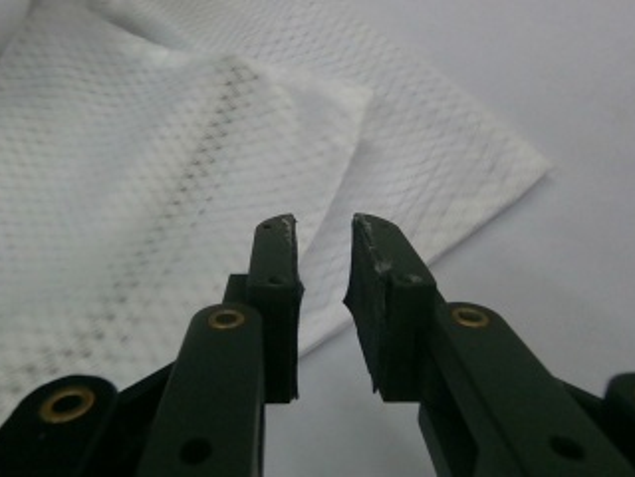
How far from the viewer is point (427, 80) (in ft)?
0.644

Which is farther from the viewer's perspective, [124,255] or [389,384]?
[124,255]

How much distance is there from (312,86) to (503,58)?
85 mm

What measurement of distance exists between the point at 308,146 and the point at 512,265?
0.096 meters

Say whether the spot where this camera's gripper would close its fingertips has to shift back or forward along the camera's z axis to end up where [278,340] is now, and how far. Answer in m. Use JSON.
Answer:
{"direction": "back", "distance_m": 0.034}

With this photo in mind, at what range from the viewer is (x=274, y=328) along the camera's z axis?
0.256 feet

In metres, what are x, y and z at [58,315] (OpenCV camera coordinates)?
(-0.109, 0.032, 0.177)

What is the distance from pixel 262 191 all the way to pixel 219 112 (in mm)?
51

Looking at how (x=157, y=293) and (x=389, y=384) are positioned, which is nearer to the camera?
(x=389, y=384)

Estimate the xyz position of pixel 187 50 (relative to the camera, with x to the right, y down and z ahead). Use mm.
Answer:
(-73, -105, 238)

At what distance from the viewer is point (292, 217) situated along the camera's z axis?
11.1cm

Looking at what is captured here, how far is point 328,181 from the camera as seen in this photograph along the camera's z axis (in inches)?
7.19

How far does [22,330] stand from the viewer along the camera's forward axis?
6.92 inches

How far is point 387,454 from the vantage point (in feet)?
0.442

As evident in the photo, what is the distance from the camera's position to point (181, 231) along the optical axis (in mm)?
187

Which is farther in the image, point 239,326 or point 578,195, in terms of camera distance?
point 578,195

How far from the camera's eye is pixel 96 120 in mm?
227

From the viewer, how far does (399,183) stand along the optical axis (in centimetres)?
17.5

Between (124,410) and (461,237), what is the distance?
0.130m

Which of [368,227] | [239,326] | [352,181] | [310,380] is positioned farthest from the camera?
[352,181]

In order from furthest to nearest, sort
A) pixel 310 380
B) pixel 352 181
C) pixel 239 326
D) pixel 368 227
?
pixel 352 181
pixel 310 380
pixel 368 227
pixel 239 326

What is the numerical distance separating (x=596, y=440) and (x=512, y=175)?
0.431 feet

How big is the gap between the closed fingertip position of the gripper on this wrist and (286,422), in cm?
6.5

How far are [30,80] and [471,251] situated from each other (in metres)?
0.256

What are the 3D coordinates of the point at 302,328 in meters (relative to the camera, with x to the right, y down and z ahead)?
(-0.006, 0.033, 0.157)

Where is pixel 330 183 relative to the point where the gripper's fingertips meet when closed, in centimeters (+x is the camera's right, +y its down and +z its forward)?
(0.1, -2.9, 6.9)

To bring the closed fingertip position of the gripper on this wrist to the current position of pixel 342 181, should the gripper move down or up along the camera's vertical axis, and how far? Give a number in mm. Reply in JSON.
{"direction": "up", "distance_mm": 30}
